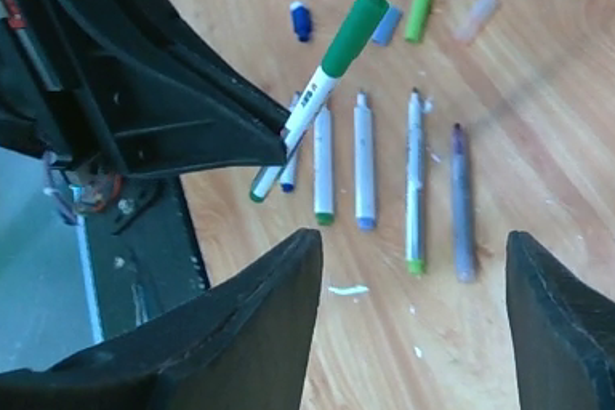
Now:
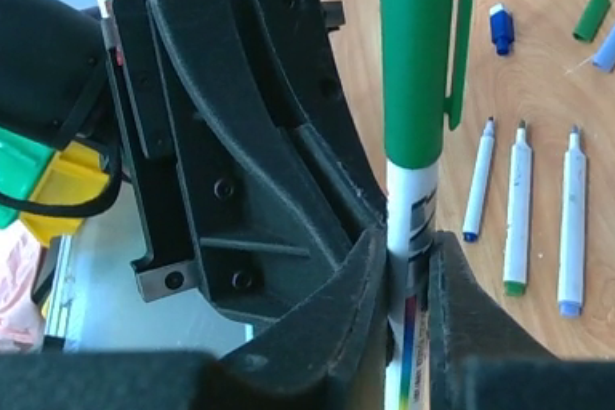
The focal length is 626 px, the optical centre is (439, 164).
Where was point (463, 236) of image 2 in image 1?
[283, 187]
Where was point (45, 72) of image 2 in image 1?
moved
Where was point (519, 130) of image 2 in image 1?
hidden
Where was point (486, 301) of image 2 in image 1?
on the gripper
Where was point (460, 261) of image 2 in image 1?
on the gripper
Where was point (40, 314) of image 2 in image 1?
out of view
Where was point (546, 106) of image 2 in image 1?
hidden
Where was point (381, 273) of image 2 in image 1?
on the gripper
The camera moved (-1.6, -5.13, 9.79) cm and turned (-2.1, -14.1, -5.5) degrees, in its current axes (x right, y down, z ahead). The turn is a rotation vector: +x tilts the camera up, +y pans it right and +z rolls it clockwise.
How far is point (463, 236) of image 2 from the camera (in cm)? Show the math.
Same point in image 1: (283, 187)
Lens distortion: small
With the camera's turn undone = (283, 187) rotated by (2.1, 14.1, 5.5) degrees = (440, 156)
Parallax in y = 156 - 236 = -80 px
Pixels from centre = 156 - 164 = -8 px
Depth = (focal length * move down - pixels from centre * move ahead) / parallax = (626 * (-5.13) - (-8) * 9.79) / (-80) = (-3211.38 - (-78.32)) / (-80) = -3133.06 / (-80) = 39.2 cm
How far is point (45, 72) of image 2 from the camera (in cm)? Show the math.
Same point in image 1: it moved, so can't triangulate
Depth by eye ≈ 23.2 cm
